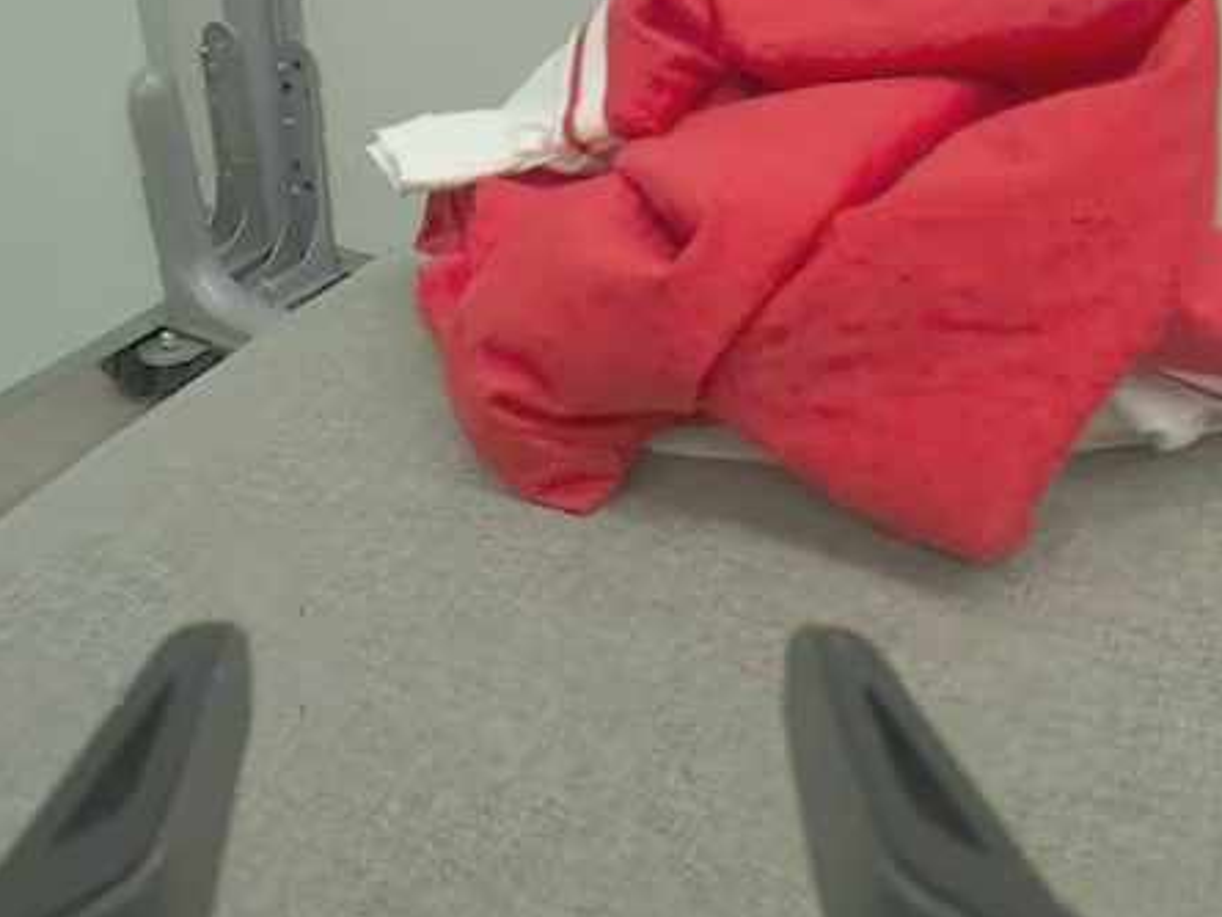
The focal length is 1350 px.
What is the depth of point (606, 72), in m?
0.336
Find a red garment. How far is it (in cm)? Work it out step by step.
Pixel: (884, 243)
Opposite edges: (463, 428), (1218, 80)
Size in the image = √((1218 - 463)² + (428 - 80)²) = 831 px
Real size ≈ 15.8 cm
Depth = focal length × real size / size in the image = 1350 × 15.8 / 831 = 25.7 cm
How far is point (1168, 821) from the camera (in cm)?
21.6
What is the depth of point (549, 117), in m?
0.348
